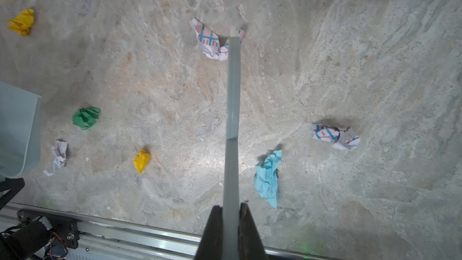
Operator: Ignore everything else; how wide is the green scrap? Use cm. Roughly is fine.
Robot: 4 centimetres
